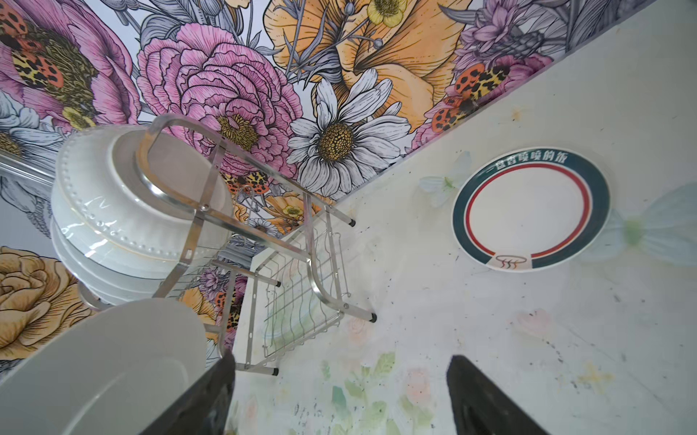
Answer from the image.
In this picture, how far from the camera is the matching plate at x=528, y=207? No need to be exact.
35 cm
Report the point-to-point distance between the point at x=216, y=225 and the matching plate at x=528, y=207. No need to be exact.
44 cm
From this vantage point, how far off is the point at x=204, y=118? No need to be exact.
53 cm
